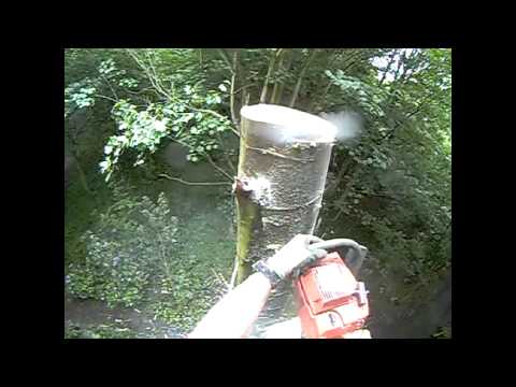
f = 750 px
I'm checking: the chainsaw further than 130cm from the camera? (Y/N) Y
Which is further off, the white glove or point x=416, y=262? point x=416, y=262
Point x=340, y=296: less than 250cm from camera? (Y/N) Y
What's the range from the camera to point x=364, y=101 in cm? No need to be exact. approximately 243cm
